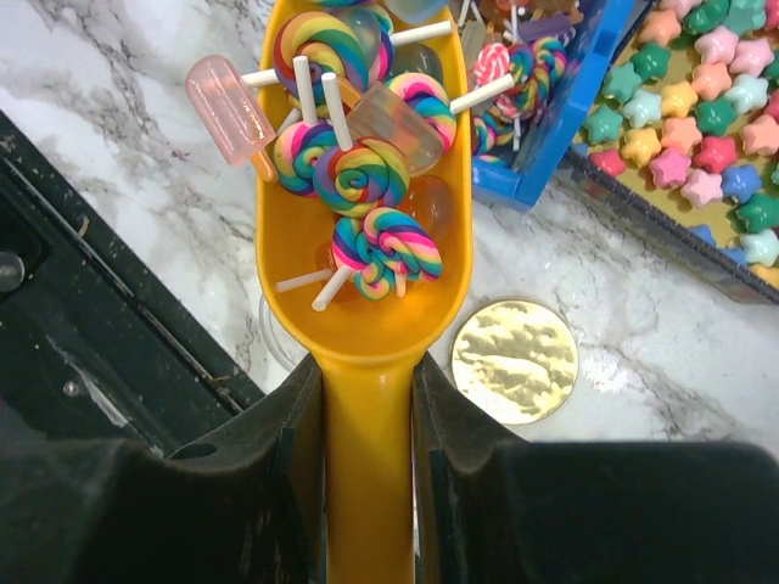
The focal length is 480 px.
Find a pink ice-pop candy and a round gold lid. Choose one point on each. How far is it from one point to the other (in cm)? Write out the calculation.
Pink ice-pop candy: at (223, 100), depth: about 12.3 cm
Round gold lid: at (515, 355), depth: about 31.4 cm
Gap across the image: about 15.4 cm
Depth gap = 31.4 - 12.3 = 19.1 cm
Straight-line distance = sqrt(gap across the image^2 + depth gap^2) = sqrt(15.4^2 + 19.1^2) = 24.5 cm
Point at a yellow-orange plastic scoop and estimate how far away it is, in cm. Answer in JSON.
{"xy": [366, 343], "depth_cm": 12.3}
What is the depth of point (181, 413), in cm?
35.3
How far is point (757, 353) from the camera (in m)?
0.308
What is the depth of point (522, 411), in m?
0.314
